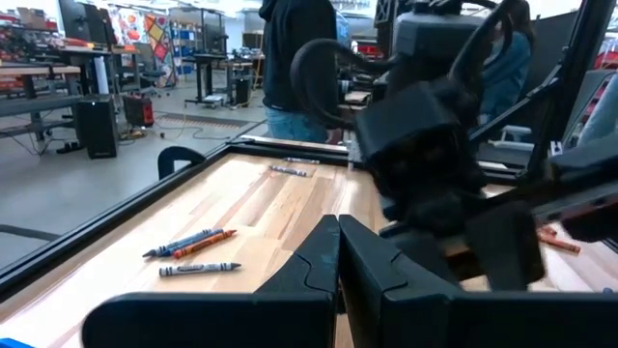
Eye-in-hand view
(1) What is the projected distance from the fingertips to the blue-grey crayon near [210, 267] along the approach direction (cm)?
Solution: about 21.7 centimetres
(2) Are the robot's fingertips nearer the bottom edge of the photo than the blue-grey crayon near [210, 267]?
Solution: no
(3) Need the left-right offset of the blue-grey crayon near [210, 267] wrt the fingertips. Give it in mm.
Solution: left: 131 millimetres
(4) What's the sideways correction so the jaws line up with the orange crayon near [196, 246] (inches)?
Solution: left: 6.4 inches
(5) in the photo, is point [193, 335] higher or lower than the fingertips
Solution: lower
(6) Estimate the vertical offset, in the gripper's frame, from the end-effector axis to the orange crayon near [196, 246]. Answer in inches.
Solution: down: 6.7 inches
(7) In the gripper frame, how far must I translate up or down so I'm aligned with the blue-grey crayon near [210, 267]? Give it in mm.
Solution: down: 173 millimetres
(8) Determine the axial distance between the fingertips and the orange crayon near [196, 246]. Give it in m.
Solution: about 0.256 metres
